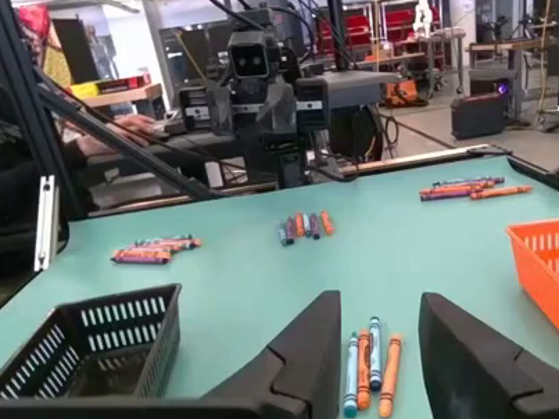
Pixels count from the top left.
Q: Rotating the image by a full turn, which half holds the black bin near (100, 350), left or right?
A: left
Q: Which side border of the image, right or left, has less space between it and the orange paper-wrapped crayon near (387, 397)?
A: right
